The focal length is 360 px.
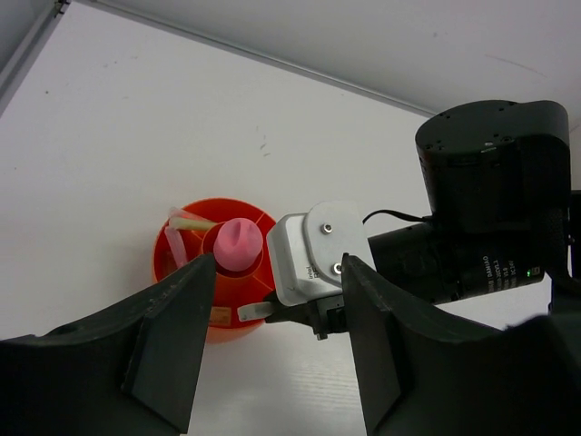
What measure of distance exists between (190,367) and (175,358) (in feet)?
0.05

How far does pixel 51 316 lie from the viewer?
370mm

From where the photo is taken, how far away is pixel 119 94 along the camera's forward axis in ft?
1.77

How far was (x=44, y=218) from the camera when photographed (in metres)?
0.41

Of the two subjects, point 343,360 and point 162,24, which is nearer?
point 343,360

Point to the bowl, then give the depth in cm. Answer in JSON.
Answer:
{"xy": [247, 289], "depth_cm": 38.4}

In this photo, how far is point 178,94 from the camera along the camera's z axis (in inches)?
22.87

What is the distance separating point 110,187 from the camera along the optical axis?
461 mm

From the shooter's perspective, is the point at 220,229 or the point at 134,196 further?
the point at 134,196

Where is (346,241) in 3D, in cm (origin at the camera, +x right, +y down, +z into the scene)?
(2.5, 1.1, 17.2)

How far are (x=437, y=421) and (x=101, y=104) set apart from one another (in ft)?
1.93

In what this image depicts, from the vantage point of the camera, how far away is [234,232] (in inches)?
12.36

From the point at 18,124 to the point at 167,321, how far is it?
51.2 centimetres

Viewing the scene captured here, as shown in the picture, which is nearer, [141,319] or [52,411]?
[52,411]

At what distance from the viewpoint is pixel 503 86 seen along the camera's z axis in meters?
0.84

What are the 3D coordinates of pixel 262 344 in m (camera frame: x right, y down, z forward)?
(-0.037, 0.152, 0.428)

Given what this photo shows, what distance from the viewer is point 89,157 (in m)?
0.47

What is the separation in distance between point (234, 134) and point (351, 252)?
1.483 ft
